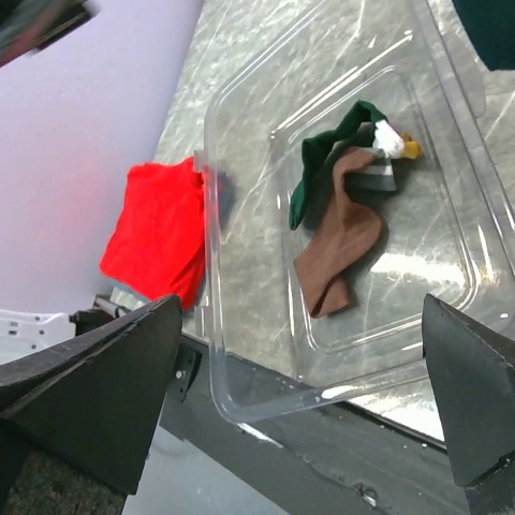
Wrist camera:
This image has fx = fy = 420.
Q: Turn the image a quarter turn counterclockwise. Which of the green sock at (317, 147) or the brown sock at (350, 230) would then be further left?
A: The green sock
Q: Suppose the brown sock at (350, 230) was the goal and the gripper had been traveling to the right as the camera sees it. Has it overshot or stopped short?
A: Stopped short
